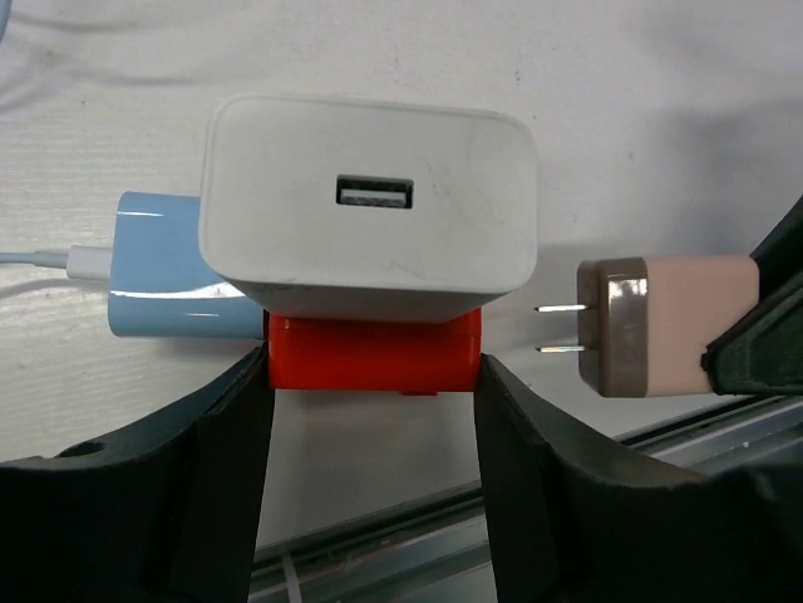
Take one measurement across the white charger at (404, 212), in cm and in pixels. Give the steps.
Real size ≈ 5.4 cm
Edges: (201, 202), (534, 220)
Size in pixels = √((534 − 201)² + (220 − 202)²) = 333 px
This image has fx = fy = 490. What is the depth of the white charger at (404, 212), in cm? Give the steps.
Distance = focal length × real size ÷ size in pixels = 490 × 5.4 ÷ 333 = 7.9 cm
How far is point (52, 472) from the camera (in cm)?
4.8
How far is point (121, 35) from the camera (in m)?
0.18
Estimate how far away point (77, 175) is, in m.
0.17
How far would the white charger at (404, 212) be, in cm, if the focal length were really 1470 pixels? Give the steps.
Distance = focal length × real size ÷ size in pixels = 1470 × 5.4 ÷ 333 = 23.8 cm
